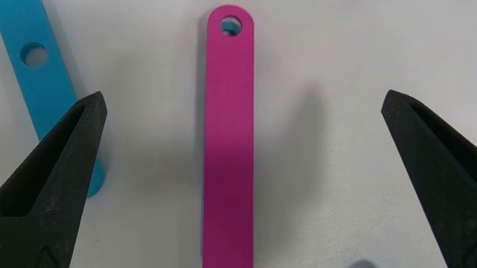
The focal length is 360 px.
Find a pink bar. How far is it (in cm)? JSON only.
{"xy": [229, 143], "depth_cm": 14.6}
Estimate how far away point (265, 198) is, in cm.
15.4
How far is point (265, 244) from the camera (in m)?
0.151
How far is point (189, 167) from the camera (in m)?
0.151
